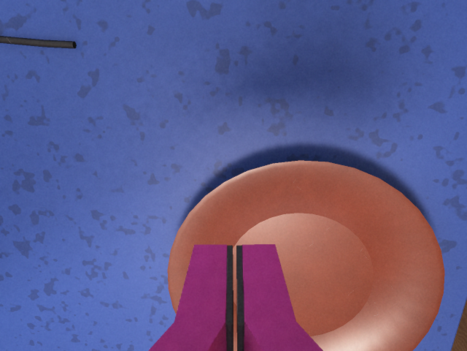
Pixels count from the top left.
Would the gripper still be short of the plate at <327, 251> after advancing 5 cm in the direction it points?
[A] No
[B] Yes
[B] Yes
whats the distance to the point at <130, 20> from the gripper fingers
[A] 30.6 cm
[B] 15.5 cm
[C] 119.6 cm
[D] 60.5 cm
[B] 15.5 cm
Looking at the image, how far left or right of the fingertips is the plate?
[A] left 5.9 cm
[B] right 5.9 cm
[B] right 5.9 cm
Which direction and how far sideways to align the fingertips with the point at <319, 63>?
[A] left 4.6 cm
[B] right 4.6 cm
[B] right 4.6 cm
